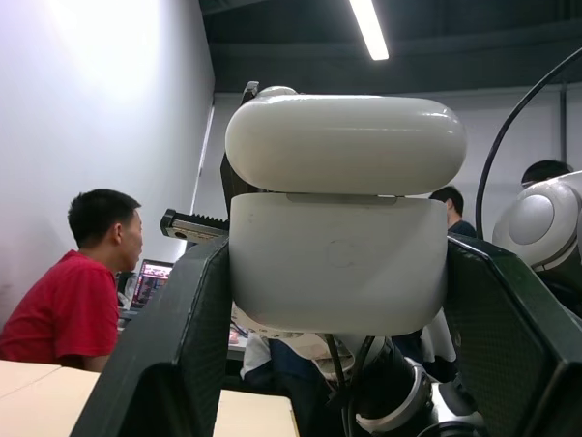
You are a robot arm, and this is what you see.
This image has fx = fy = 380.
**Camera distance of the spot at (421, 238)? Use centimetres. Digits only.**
8.7

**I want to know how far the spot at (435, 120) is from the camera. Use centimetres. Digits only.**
7.9

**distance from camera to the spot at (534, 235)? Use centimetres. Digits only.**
25.8

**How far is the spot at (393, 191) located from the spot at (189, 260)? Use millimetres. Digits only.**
49

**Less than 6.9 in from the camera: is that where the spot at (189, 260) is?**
yep

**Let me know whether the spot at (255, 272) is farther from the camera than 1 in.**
yep

